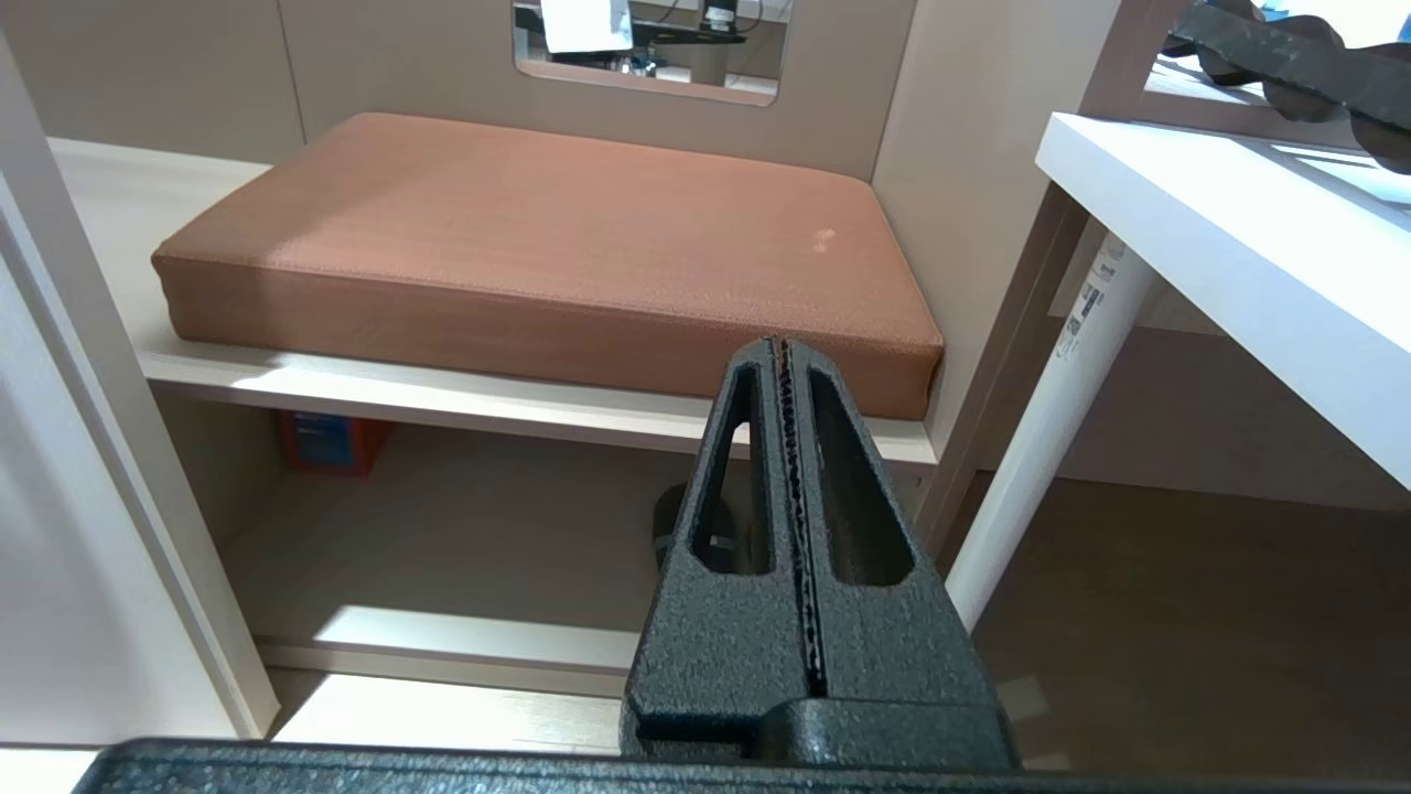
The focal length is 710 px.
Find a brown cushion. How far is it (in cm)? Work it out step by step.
Pixel: (573, 243)
Endpoints: (198, 216), (924, 299)
Apparent size = √((924 - 198)² + (299 - 216)²) = 731 px
Real size ≈ 65.6 cm
Distance from the camera = focal length · real size / apparent size = 710 · 65.6 / 731 = 63.7 cm
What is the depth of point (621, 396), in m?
0.635
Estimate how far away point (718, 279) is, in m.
0.644
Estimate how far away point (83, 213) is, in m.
0.761
